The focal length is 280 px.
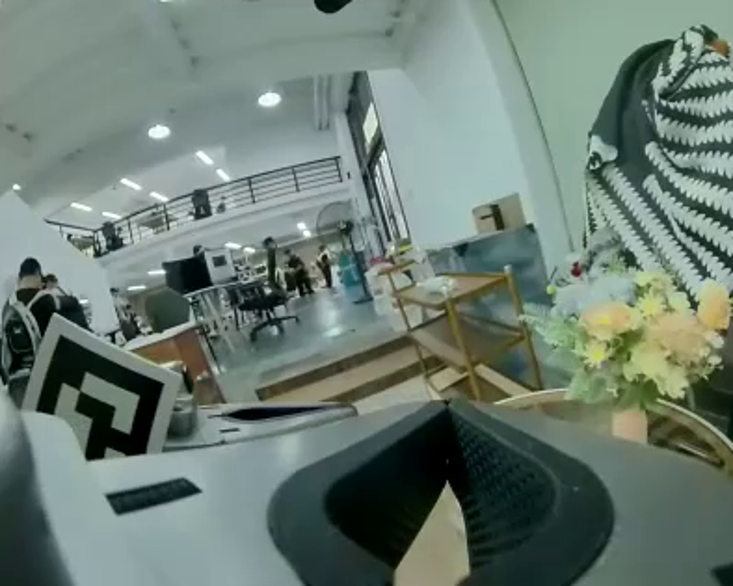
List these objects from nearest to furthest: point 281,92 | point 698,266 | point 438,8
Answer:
1. point 698,266
2. point 438,8
3. point 281,92

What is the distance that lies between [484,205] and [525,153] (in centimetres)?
52.0

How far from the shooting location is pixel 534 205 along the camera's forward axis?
1298 mm

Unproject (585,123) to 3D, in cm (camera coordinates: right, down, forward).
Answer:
(103.8, -84.4, 95.5)

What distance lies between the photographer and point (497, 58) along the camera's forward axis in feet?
3.923

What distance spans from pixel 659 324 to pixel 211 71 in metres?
3.067

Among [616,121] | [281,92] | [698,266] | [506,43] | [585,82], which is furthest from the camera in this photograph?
[281,92]

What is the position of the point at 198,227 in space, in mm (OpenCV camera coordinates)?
(-3636, -1286, 5807)

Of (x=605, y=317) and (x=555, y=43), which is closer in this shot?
(x=605, y=317)

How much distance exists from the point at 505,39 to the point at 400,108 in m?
1.523

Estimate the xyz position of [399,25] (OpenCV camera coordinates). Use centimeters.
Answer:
(13.4, -236.1, 187.7)

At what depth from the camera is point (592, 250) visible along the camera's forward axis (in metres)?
0.598

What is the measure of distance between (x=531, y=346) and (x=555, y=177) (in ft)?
3.617

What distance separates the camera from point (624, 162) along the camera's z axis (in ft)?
1.451

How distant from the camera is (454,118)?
1751 mm

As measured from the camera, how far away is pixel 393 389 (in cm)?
176.2

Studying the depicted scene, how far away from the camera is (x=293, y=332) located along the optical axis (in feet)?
10.370

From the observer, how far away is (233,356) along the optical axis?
2.751 m

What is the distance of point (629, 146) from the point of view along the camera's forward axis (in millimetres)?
409

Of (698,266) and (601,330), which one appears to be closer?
(601,330)

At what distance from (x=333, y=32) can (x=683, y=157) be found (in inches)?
108.31

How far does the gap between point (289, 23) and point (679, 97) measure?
2617 millimetres

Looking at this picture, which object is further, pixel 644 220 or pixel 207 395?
pixel 207 395
